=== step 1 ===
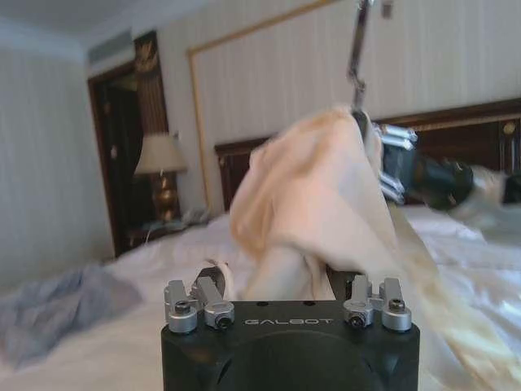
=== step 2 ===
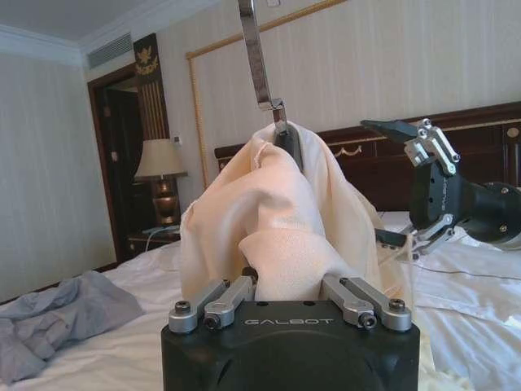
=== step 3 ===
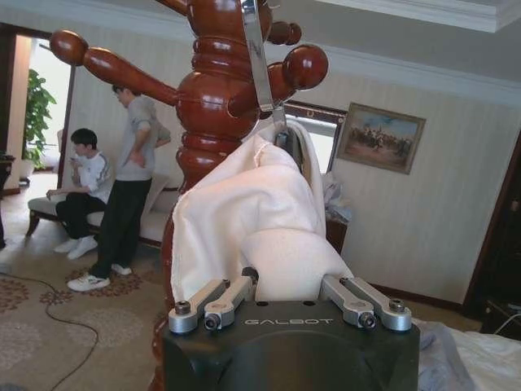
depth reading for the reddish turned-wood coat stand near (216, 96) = 1.0 ft
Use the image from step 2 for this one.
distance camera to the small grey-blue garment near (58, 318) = 2.8 ft
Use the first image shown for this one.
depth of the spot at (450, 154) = 5.7 ft
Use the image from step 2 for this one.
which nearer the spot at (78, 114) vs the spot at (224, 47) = The spot at (224, 47)
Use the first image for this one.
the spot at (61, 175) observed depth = 10.5 ft
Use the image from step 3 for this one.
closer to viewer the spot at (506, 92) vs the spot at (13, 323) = The spot at (13, 323)
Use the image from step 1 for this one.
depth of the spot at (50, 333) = 2.7 ft
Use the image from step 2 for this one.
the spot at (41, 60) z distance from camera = 10.1 ft
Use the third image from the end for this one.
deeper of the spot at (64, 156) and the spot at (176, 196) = The spot at (64, 156)
